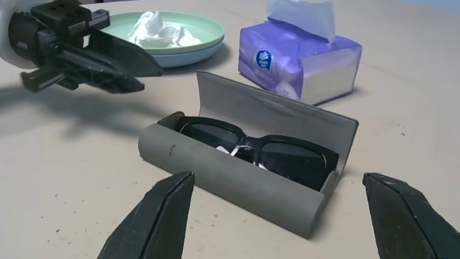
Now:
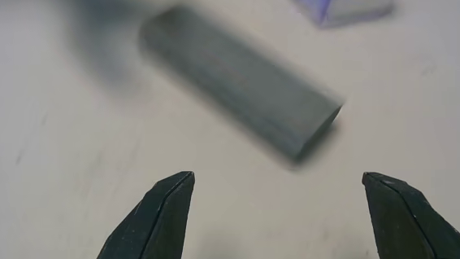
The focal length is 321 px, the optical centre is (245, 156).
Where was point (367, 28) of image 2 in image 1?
[339, 105]
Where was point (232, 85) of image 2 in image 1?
[234, 167]
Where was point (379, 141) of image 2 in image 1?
hidden
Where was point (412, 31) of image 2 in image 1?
[377, 102]
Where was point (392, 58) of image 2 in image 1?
[367, 126]
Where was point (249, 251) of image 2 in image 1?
out of view
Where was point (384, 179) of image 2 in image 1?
on the gripper
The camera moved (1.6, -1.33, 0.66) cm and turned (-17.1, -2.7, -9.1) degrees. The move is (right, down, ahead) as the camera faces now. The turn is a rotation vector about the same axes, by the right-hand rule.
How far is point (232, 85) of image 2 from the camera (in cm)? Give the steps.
Same point in image 1: (234, 167)
Lens distortion: small
With the camera's turn undone = (234, 167) rotated by (17.1, 2.7, 9.1) degrees = (255, 69)
Parallax in x = 255 − 232 = 23 px
Pixels from centre = 255 − 245 = 10 px
Depth = (focal length × move right − pixels from centre × move ahead) ÷ parallax = (321 × 1.6 − 10 × 0.66) ÷ 23 = (513.6 − 6.6) ÷ 23 = 507 ÷ 23 = 22.0 cm
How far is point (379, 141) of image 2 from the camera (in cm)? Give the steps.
Same point in image 1: hidden, so can't triangulate
Estimated depth ≈ 24.2 cm
